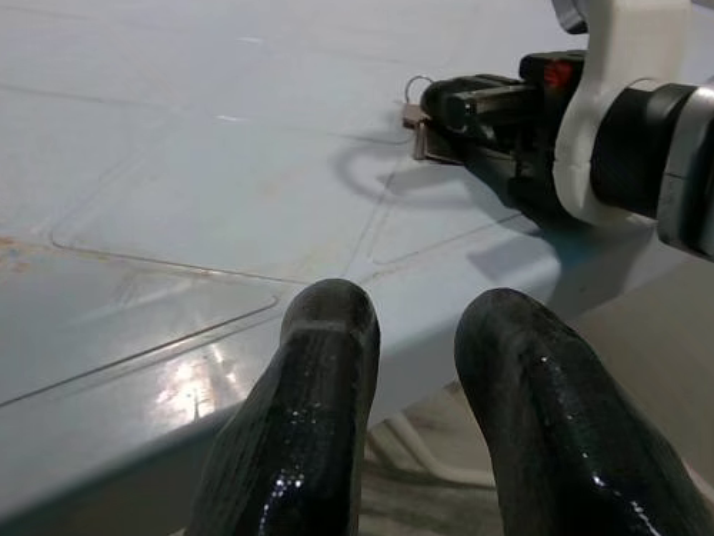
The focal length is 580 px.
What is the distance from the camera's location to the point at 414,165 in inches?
10.65

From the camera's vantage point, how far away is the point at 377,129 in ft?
0.972

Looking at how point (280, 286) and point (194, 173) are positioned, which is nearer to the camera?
point (280, 286)

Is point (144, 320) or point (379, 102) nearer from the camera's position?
point (144, 320)

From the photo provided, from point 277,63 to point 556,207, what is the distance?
0.203 m

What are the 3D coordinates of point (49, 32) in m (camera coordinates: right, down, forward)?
(-0.192, -0.148, 0.366)

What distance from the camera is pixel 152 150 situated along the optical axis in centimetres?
26.0

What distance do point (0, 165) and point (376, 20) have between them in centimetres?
30.3

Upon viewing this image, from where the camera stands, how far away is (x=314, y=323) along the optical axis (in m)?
0.083

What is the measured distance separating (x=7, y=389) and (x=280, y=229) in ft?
0.338

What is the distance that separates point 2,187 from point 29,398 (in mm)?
110

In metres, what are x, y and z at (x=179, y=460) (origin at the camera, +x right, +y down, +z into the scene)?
(-0.046, 0.050, 0.153)

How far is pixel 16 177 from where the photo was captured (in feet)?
0.768

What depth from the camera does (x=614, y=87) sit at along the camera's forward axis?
0.199 m

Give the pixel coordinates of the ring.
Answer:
(416, 92)

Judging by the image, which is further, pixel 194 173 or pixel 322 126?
pixel 322 126

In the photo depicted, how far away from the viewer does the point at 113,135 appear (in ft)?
0.880

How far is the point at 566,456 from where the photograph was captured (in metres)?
0.060
